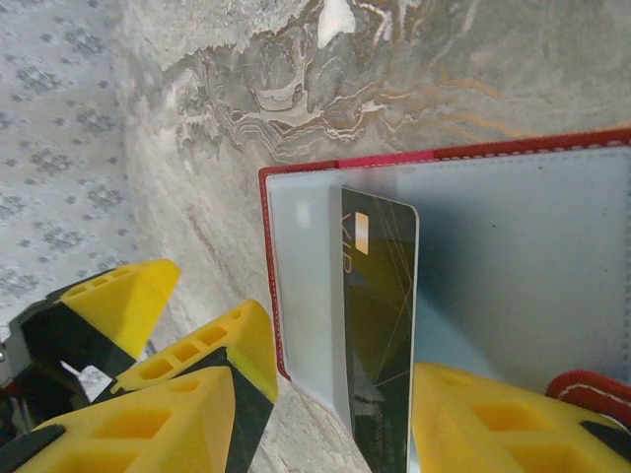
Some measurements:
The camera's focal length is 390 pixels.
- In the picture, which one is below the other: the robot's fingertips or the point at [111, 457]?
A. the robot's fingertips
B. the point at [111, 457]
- B.
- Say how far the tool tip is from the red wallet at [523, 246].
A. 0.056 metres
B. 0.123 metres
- A.
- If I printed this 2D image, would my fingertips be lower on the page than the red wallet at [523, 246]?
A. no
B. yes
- B.
